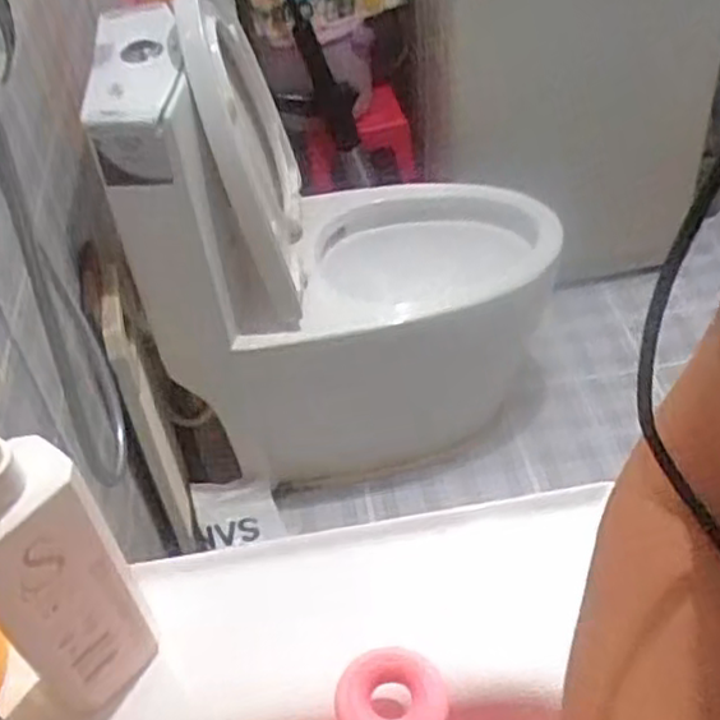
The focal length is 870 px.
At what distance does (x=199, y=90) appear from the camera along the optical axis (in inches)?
48.05

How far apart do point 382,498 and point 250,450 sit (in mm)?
275

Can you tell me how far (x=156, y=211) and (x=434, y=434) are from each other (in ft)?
2.286

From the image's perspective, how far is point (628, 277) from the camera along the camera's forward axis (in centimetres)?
186.5

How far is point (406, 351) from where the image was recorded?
4.556 feet

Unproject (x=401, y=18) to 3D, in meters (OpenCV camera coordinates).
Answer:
(0.077, -0.635, 1.631)

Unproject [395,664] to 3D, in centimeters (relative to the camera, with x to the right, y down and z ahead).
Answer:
(2.0, 17.0, 48.6)

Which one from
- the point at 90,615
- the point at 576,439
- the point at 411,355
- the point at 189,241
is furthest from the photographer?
the point at 576,439

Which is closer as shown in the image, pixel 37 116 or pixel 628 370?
pixel 37 116

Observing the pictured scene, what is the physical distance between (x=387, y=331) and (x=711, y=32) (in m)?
0.776

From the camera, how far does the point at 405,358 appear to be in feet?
4.644

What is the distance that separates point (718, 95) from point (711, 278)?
1.333 feet

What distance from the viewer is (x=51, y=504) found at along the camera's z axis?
0.413m

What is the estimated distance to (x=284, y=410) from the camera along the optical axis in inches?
57.13

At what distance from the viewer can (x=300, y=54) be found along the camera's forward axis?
172.9cm

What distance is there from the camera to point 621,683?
1.043ft

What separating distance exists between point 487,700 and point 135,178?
2.642 feet

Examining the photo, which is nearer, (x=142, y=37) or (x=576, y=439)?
(x=142, y=37)

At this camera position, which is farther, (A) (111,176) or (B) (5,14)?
(A) (111,176)

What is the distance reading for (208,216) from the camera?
47.64 inches

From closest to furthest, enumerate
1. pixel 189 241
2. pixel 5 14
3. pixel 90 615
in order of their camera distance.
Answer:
1. pixel 90 615
2. pixel 5 14
3. pixel 189 241

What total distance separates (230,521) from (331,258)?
483 millimetres

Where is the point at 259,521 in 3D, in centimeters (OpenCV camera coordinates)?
(-17.3, 27.9, 150.0)
